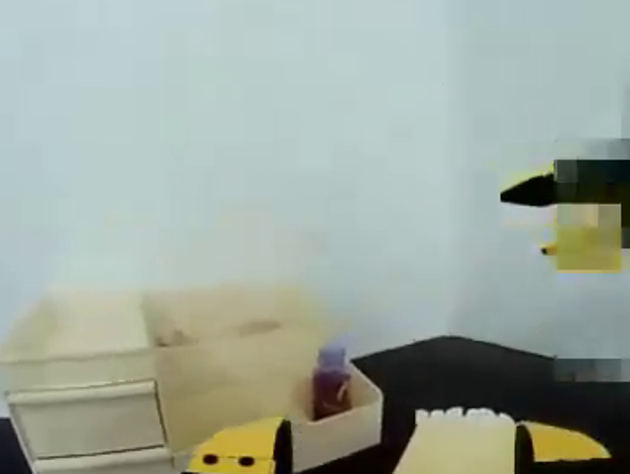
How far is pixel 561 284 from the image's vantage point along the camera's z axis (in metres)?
0.53

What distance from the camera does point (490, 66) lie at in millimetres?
632

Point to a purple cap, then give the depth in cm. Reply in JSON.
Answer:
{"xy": [330, 357], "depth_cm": 35.5}

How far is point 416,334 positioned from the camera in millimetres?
693

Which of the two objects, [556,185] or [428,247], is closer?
[556,185]

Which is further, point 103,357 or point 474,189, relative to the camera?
point 474,189

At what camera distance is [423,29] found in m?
0.68

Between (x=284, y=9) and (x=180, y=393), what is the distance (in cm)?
56.0

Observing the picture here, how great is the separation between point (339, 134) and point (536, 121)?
348 mm

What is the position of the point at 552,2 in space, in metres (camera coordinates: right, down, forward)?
(0.405, -0.448, 0.492)

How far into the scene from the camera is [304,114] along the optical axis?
0.56 metres

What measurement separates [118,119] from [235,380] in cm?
34.9

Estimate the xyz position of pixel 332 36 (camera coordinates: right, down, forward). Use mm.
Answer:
(15, -341, 580)

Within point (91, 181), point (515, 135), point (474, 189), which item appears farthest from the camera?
point (474, 189)

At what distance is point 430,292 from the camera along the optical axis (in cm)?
70.8

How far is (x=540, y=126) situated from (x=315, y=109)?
0.39 metres

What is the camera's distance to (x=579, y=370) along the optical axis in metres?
0.47

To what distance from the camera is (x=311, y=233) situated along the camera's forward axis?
577 millimetres
